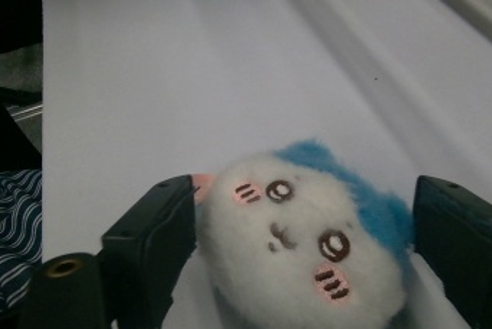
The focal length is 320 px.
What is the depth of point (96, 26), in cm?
19.2
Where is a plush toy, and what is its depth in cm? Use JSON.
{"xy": [304, 235], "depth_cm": 8.1}
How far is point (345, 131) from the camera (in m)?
0.136
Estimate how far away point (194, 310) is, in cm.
10.6
